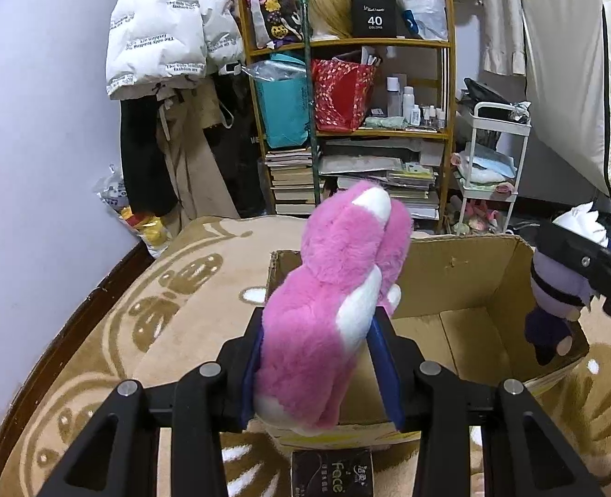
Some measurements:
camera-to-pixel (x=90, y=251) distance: 0.903 m
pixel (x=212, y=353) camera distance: 0.293 m
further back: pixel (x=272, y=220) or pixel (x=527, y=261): pixel (x=272, y=220)
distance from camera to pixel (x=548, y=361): 0.134 m
